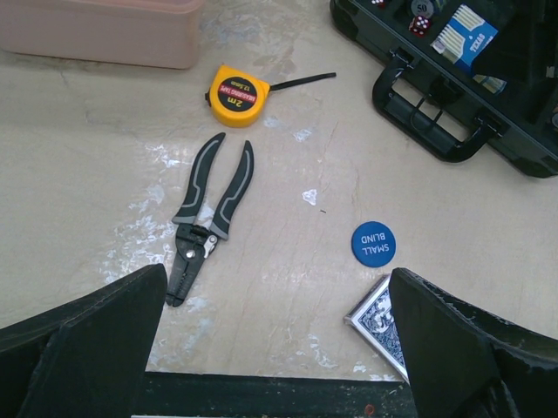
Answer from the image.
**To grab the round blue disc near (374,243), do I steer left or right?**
Right

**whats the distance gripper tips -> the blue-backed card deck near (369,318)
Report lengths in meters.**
Approximately 0.244 m

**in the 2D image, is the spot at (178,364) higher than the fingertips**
No

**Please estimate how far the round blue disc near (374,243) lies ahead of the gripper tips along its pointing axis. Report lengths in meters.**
Approximately 0.160 m

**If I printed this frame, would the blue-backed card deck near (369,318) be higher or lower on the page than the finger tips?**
Lower

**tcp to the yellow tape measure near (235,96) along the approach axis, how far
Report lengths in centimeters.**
Approximately 26.5 cm

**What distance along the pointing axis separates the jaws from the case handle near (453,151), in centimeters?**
Approximately 25.2 cm

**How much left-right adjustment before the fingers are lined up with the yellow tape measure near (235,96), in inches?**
Left 2.2 in

